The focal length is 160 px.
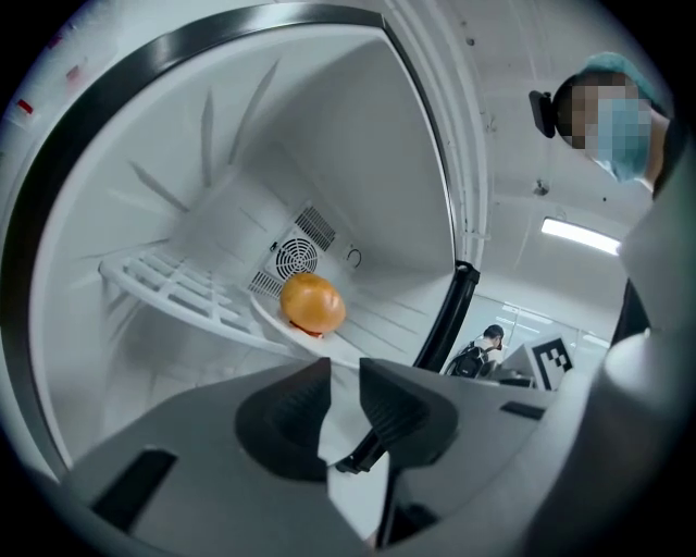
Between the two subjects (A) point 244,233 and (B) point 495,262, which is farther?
(B) point 495,262

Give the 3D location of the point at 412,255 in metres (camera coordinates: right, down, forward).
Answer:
(0.133, -0.050, 0.323)

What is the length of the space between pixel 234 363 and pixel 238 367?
0.012 metres

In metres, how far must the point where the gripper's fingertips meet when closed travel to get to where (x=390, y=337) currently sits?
0.217

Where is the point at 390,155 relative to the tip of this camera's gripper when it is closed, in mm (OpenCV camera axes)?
(43, -200, 53)

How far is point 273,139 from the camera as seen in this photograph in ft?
0.638

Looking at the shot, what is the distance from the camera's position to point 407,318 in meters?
0.307

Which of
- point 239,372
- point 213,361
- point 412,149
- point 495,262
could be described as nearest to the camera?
point 412,149

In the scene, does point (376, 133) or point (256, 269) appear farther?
point (256, 269)

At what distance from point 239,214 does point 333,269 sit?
0.683ft

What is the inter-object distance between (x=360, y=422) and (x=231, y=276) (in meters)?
0.335

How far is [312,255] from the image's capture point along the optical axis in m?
0.308

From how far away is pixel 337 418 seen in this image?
26.4 centimetres

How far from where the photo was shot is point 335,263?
35.5cm

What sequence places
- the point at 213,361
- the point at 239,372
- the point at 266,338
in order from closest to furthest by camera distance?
the point at 266,338
the point at 213,361
the point at 239,372

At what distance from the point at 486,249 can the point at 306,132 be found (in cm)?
314.3

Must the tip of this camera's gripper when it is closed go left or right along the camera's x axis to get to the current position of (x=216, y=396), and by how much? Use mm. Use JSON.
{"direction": "left", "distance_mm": 59}

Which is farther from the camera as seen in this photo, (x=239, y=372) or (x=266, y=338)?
(x=239, y=372)

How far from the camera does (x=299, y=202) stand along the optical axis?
0.263 metres

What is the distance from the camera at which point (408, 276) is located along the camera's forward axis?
348mm

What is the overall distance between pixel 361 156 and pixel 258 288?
9.94 inches

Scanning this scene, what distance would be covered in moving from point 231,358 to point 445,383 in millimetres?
323

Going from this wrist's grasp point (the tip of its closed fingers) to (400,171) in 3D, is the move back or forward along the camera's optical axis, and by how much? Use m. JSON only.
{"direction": "forward", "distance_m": 0.067}

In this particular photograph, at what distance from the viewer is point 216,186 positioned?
0.543 ft

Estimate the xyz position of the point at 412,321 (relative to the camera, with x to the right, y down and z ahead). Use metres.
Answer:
(0.125, 0.081, 0.299)

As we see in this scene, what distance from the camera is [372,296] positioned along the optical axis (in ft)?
1.223

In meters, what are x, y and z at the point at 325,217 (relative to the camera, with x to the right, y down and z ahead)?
(-0.043, -0.122, 0.306)
